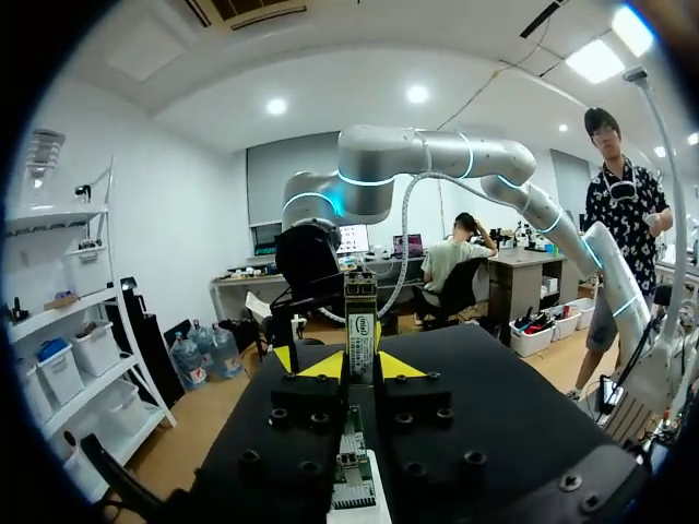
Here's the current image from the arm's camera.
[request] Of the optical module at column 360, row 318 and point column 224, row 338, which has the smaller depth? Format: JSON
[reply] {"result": "optical module at column 360, row 318"}
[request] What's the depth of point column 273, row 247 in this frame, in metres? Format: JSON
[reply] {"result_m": 3.270}
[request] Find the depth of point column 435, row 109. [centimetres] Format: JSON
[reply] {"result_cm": 221.9}
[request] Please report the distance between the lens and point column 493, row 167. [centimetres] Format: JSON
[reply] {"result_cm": 39.1}
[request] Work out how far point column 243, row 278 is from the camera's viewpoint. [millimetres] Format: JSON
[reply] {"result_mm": 2428}
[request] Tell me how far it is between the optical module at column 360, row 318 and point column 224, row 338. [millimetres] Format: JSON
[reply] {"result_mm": 1989}
